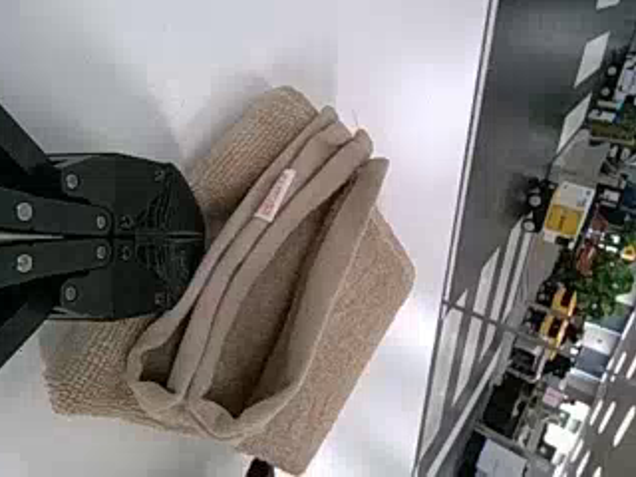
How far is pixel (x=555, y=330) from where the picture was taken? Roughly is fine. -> 7.8 m
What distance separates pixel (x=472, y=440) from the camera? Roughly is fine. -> 8.1 m
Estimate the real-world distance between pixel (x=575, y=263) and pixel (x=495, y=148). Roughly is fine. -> 8.2 m
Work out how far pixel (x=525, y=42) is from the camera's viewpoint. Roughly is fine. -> 3.3 m
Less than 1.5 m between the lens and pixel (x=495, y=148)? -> no
